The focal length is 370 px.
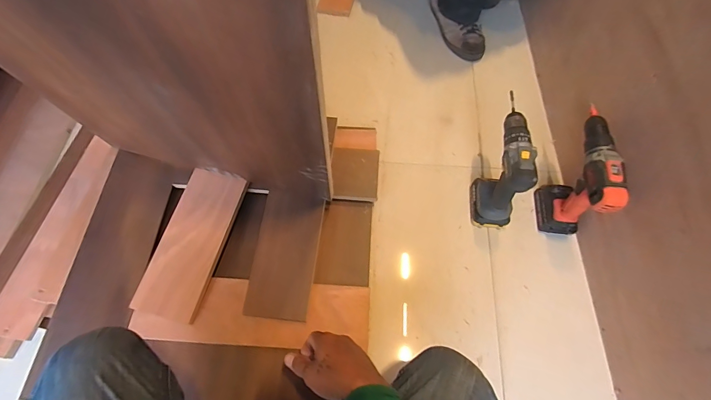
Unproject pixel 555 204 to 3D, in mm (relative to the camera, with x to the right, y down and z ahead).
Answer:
(435, 10, 795)

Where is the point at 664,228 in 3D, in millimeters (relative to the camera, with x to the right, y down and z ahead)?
(506, 47, 599)

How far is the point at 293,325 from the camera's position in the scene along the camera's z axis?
70.0 centimetres

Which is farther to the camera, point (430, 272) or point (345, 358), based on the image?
point (430, 272)

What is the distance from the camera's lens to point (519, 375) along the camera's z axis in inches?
27.94

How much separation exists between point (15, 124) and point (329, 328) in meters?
0.951

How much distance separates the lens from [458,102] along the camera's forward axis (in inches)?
38.00

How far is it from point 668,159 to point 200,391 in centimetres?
89.1

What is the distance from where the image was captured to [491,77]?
100.2 centimetres

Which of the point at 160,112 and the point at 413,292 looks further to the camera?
the point at 413,292

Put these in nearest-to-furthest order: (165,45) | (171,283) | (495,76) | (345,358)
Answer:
(165,45) < (345,358) < (171,283) < (495,76)

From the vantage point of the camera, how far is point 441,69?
3.359 feet

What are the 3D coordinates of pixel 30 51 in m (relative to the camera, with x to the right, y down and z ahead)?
(-0.412, -0.188, 0.463)

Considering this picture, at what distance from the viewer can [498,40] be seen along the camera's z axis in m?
1.086

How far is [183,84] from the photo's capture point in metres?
0.450

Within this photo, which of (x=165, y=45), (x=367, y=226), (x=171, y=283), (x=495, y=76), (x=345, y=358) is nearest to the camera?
(x=165, y=45)

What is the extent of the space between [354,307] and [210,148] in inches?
15.66

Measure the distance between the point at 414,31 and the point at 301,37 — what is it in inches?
34.94

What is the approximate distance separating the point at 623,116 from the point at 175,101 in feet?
2.562

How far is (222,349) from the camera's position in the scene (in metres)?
0.698

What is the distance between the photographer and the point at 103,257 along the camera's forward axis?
73.2 cm

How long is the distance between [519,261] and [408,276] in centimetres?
25.2

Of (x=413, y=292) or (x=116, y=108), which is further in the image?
(x=413, y=292)
